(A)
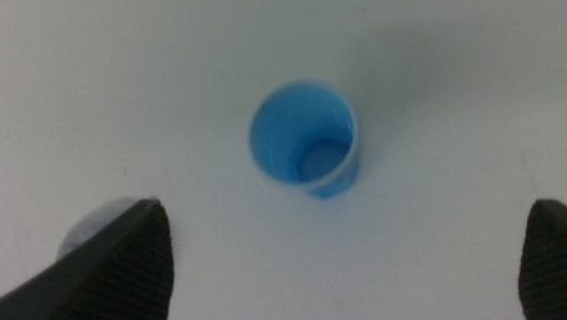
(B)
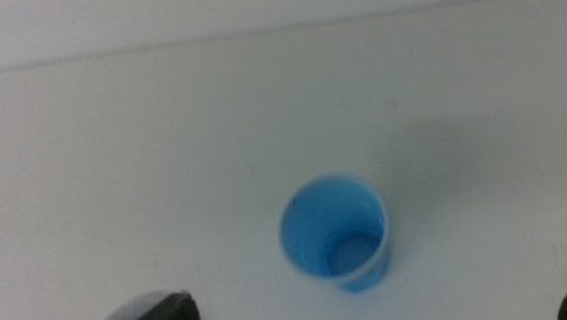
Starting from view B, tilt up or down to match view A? down
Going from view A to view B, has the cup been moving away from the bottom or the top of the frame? the top
